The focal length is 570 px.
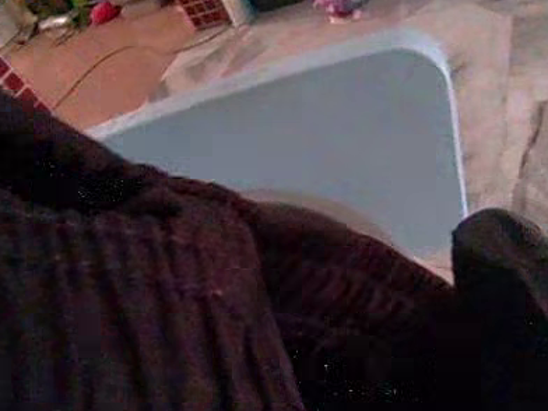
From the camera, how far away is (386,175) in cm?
41.0

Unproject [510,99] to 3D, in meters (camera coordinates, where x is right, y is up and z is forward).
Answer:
(0.468, 0.208, 1.092)

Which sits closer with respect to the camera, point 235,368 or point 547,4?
point 235,368

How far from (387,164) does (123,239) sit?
0.351 meters

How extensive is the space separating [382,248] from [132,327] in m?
0.055

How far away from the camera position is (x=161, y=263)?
0.068 metres

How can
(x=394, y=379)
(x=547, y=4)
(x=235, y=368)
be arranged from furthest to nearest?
(x=547, y=4)
(x=394, y=379)
(x=235, y=368)

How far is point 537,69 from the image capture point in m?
1.112

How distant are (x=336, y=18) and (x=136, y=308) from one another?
5.468 feet

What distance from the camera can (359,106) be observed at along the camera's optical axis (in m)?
0.378

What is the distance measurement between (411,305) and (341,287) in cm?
1.3

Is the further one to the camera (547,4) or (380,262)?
(547,4)

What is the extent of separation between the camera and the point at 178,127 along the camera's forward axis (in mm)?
415

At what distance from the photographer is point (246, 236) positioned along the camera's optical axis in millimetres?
82

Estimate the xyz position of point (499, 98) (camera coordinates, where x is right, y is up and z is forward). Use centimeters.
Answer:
(45.3, 21.4, 110.9)

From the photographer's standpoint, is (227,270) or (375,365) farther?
(375,365)

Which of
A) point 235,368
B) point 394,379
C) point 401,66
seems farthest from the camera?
point 401,66

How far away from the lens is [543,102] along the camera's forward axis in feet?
3.442

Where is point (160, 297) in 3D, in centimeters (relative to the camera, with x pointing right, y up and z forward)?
(-1.3, -1.1, 6.7)

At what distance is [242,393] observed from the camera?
0.067m

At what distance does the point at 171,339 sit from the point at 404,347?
4.9 centimetres

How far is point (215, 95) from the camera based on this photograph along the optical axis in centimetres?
39.6

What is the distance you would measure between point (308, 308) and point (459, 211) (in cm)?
34.9
